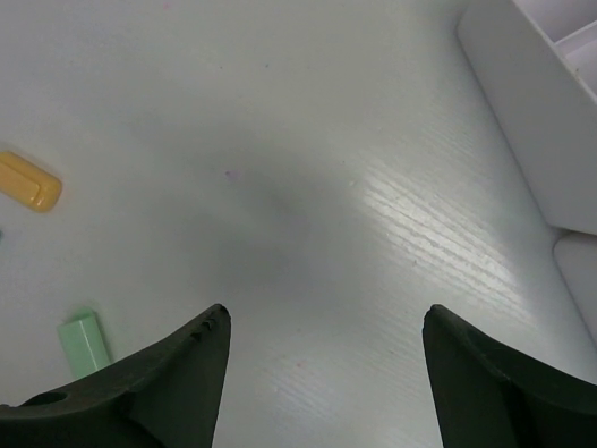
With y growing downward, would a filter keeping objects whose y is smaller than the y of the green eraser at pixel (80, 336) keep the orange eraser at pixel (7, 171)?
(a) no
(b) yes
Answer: b
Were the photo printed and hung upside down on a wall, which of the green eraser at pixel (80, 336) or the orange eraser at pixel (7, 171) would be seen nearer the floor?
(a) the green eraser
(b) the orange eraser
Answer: b
